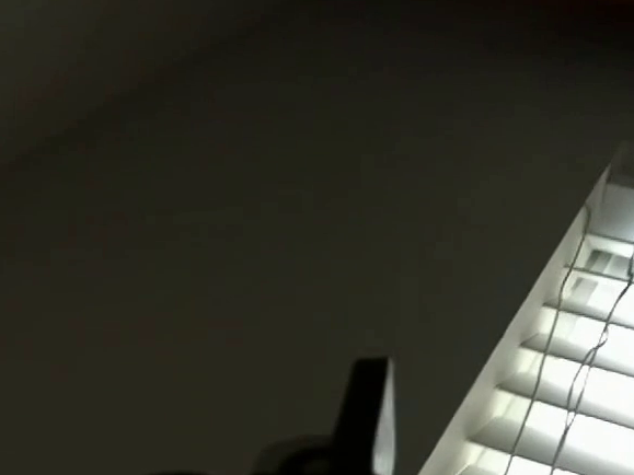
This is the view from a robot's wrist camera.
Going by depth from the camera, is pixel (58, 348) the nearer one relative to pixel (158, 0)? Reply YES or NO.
YES
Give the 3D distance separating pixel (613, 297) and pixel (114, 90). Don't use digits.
four hundred eighty millimetres
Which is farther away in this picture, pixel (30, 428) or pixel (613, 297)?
pixel (613, 297)
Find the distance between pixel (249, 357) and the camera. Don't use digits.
four hundred eighty-seven millimetres
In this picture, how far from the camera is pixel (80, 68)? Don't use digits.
seven hundred thirty-six millimetres
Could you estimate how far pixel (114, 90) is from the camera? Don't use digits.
seven hundred seventy-four millimetres
